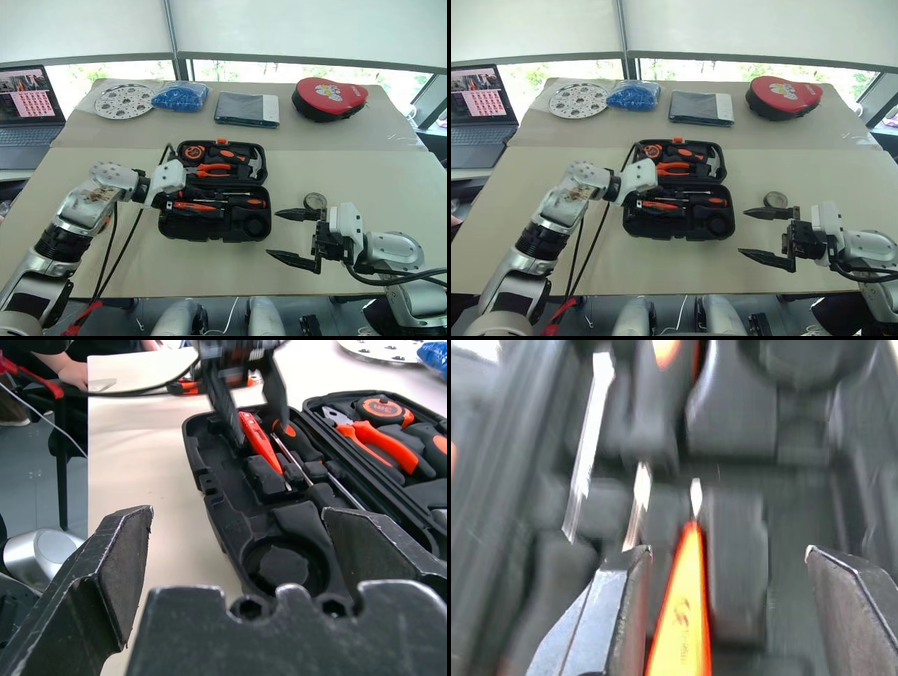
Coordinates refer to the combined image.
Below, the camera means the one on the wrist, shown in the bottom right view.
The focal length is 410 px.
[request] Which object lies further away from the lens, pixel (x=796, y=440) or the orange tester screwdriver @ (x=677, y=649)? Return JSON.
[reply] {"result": "pixel (x=796, y=440)"}
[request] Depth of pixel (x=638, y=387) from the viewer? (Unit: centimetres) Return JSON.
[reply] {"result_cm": 17.7}
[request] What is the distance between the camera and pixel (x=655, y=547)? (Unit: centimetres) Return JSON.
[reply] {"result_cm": 13.8}
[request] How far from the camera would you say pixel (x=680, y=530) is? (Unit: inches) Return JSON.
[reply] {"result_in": 5.5}
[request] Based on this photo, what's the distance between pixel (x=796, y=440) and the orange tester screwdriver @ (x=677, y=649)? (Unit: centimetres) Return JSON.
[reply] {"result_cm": 9.6}
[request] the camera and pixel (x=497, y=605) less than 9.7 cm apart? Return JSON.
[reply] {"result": false}
